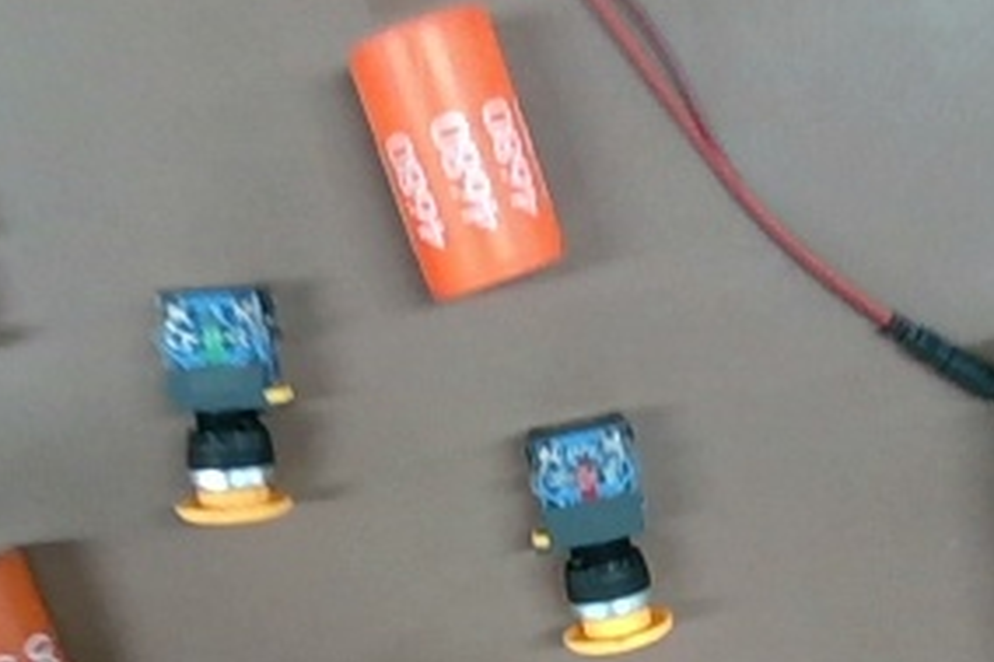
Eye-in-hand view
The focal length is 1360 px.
Input: I need the width of the orange cylinder at (432, 78). Roughly is fine.
Output: 44 millimetres
Input: What depth would a depth sensor at the camera report for the orange cylinder at (432, 78)? Roughly is fine.
Output: 404 millimetres
Input: Can you estimate how long the orange cylinder at (432, 78) is? Roughly is fine.
Output: 81 millimetres
